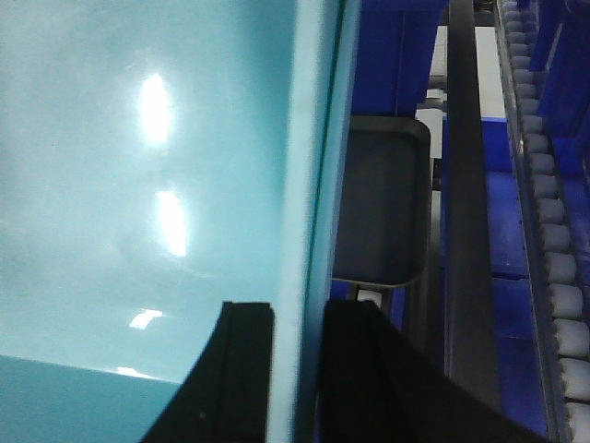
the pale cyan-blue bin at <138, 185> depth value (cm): 18.6
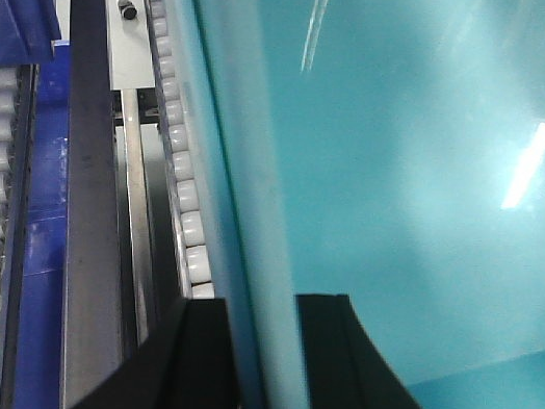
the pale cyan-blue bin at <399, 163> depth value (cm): 21.5
